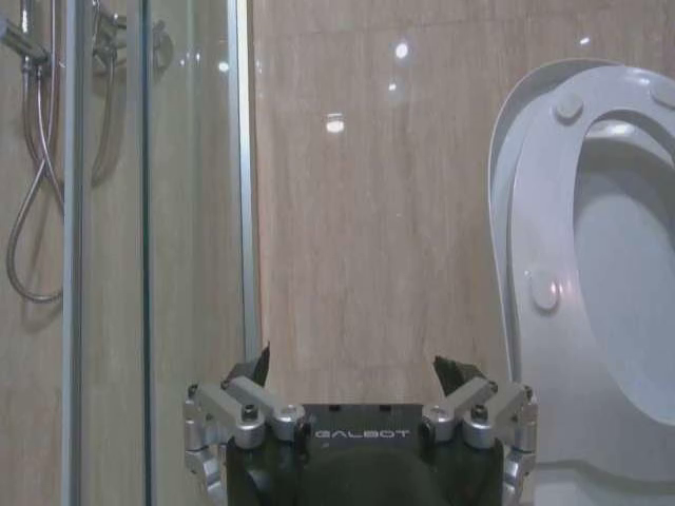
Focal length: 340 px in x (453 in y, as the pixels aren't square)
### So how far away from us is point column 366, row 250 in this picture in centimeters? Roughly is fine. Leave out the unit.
77

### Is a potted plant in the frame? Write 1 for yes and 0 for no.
0

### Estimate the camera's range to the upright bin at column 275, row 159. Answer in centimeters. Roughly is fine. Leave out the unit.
No upright bin in this image.

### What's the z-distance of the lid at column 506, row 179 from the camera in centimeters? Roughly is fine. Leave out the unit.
47

